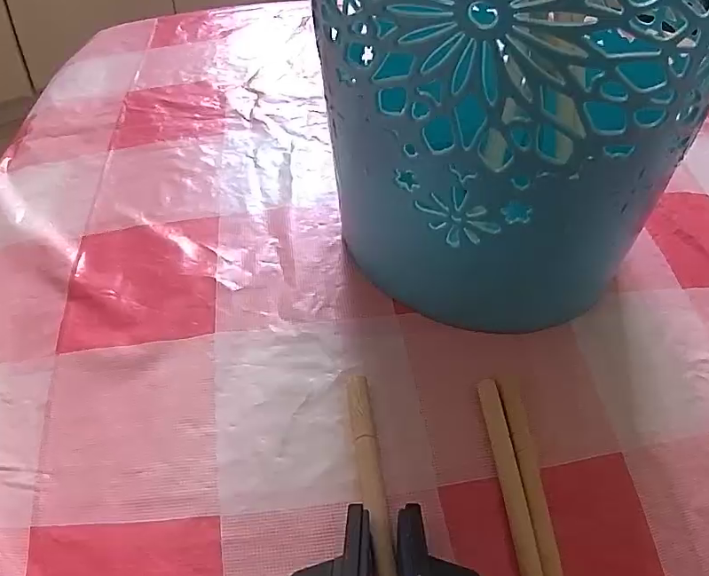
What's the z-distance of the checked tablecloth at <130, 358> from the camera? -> ~15.3 centimetres.
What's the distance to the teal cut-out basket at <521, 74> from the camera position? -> ~9.3 centimetres.
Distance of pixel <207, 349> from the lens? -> ~15.5 centimetres.
